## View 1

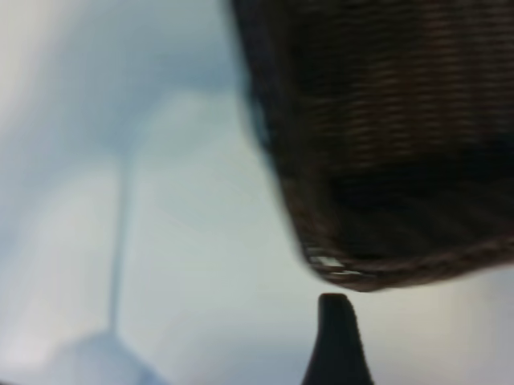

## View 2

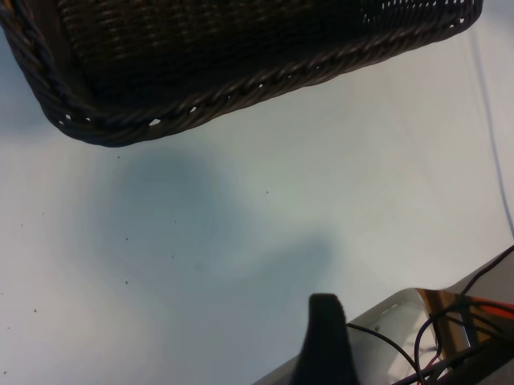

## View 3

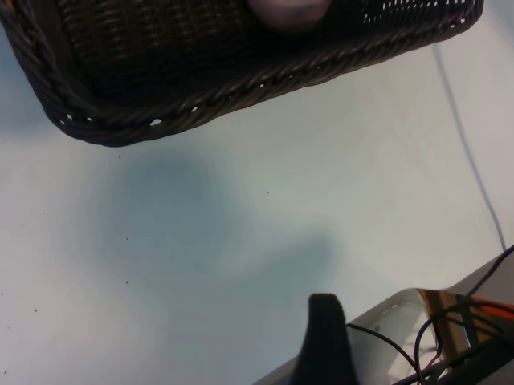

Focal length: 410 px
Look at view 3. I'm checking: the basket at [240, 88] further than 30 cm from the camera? Nope
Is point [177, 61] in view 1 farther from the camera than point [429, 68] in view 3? Nope
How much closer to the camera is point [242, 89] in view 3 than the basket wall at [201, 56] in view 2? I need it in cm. 6.7 cm
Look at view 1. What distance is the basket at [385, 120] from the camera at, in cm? 27.5 cm
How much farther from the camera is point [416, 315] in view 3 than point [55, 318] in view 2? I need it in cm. 12.0 cm
